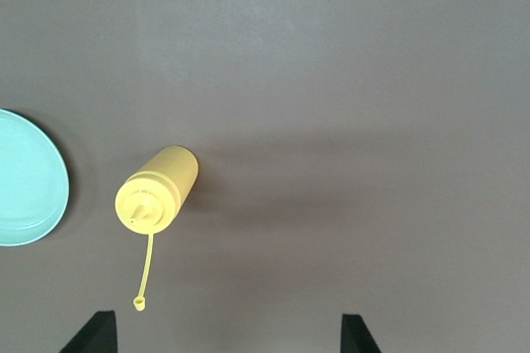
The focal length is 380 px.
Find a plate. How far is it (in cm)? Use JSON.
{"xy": [4, 180], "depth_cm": 54.4}
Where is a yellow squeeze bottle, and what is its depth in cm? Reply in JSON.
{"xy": [149, 200], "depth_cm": 37.9}
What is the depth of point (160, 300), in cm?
60.6
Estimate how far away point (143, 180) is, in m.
0.381
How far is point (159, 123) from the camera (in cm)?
52.8
